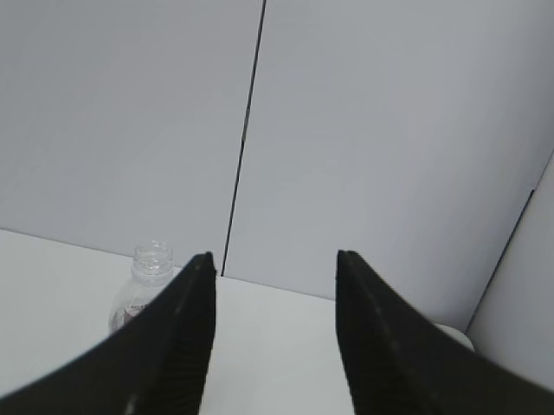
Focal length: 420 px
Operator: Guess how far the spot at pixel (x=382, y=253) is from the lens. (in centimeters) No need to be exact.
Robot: 61cm
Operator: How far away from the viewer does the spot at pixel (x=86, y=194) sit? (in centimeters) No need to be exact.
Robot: 61cm
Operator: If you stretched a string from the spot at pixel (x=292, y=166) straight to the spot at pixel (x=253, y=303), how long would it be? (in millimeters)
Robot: 209mm
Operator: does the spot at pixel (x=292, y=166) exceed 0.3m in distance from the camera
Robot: Yes
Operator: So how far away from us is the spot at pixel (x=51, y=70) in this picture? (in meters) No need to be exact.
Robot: 0.53m
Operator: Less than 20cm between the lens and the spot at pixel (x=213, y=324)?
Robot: Yes
